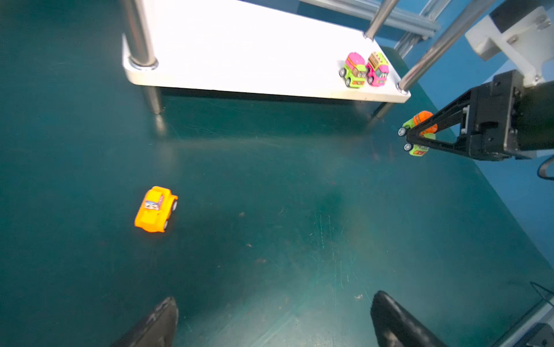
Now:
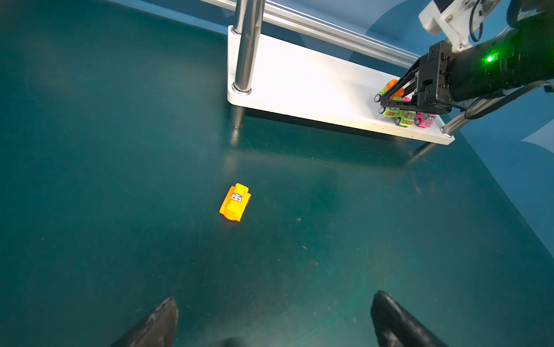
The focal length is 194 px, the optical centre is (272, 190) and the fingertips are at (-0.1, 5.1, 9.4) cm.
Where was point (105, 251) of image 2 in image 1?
out of view
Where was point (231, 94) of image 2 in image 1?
[130, 72]
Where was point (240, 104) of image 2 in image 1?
[146, 83]
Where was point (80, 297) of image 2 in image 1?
out of view
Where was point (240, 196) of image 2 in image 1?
[155, 203]
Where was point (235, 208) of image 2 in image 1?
[152, 219]
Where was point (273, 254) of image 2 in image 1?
[212, 262]
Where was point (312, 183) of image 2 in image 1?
[257, 167]
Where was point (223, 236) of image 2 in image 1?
[144, 254]
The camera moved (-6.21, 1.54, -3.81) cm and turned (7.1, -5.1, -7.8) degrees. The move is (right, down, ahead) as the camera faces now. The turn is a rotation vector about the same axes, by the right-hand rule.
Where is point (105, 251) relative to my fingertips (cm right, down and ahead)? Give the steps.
Same point in image 1: out of view, so can't triangulate
Depth by eye ≈ 20.1 cm
Right of the camera ≈ -17.4 cm
Down from the camera ≈ 5.8 cm
Offset = (right, down, depth) - fingertips = (-17.4, 5.8, 20.1) - (-0.1, 5.1, 9.4) = (-17.3, 0.7, 10.7) cm
Between the fingers? no
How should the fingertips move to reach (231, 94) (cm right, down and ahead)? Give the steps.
Same point in image 1: (130, 72)
Lens distortion: small
Without the rotation = (130, 72) rotated by (-7.1, 5.1, 7.8) degrees = (176, 93)
Shift in x = 176 - 231 = -55 px
Pixels from centre = 176 - 272 = -96 px
Depth = (focal length · move right - pixels from centre · move ahead) / shift = (194 · (-6.21) - (-96) · (-3.81)) / (-55) = (-1204.74 - 365.76) / (-55) = -1570.5 / (-55) = 28.6 cm
Right of the camera ≈ -6.1 cm
Down from the camera ≈ -13.2 cm
Offset = (right, down, depth) - fingertips = (-6.1, -13.2, 28.6) - (-0.1, 5.1, 9.4) = (-6.0, -18.3, 19.2) cm
Between the fingers? no
